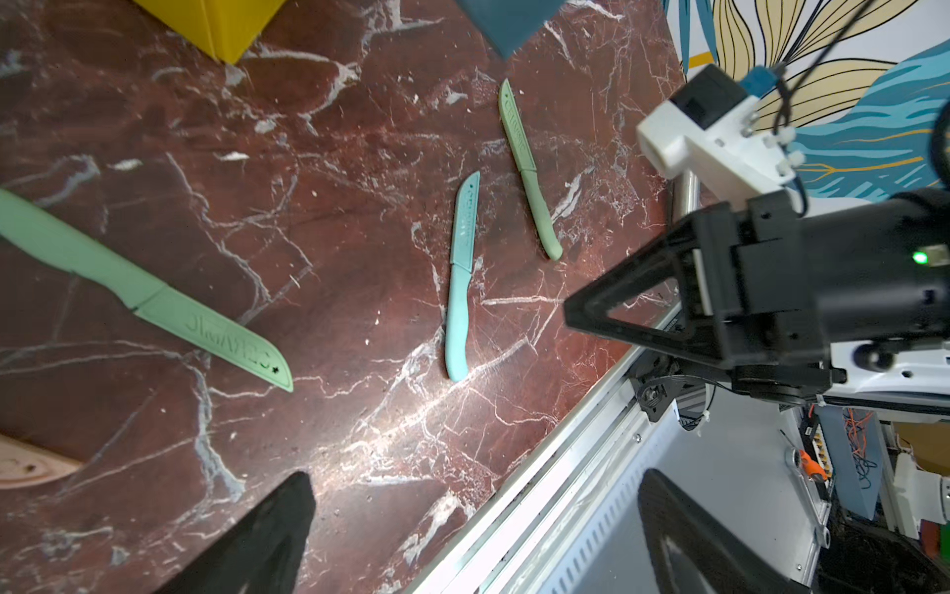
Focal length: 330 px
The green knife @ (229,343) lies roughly 17cm from the fingertips.
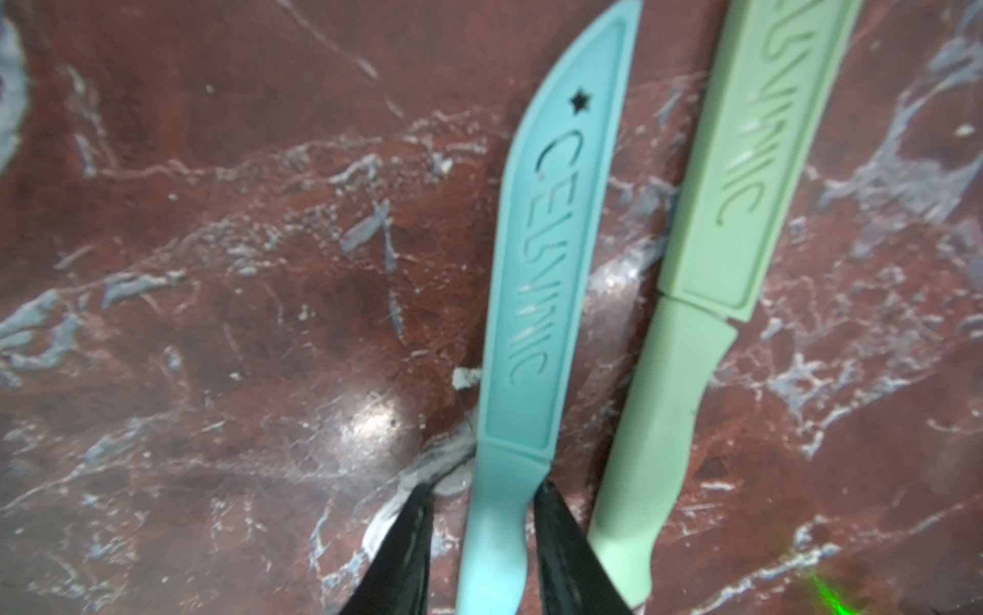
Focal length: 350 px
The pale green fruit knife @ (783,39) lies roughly 11cm from the fingertips.
